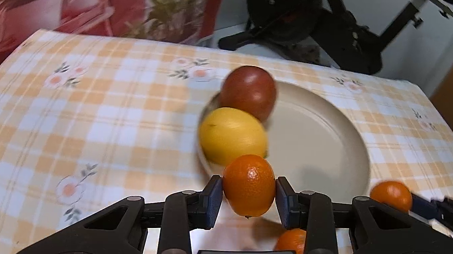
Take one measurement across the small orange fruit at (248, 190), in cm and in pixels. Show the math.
True size: about 3.7 cm
Edge pixels: (248, 154), (248, 216)
Size in the image = 216 - 154 = 62 px
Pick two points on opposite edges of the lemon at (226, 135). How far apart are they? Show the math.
True size: about 5.8 cm
Edge pixels: (199, 142), (263, 127)
Size in the image = sqrt((263 - 199)^2 + (142 - 127)^2) = 66 px
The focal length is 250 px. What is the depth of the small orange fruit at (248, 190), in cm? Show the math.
Depth = focal length * true size / size in the image = 250 * 3.7 / 62 = 14.9 cm
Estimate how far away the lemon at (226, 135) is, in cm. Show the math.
Depth = focal length * true size / size in the image = 250 * 5.8 / 66 = 22.0 cm
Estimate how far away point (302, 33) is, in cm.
123.3
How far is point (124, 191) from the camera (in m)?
0.201
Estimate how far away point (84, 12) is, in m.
0.448
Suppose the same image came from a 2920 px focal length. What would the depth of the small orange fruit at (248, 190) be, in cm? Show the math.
Depth = focal length * true size / size in the image = 2920 * 3.7 / 62 = 174.3 cm
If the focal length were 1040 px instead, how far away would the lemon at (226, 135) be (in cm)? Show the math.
Depth = focal length * true size / size in the image = 1040 * 5.8 / 66 = 91.4 cm
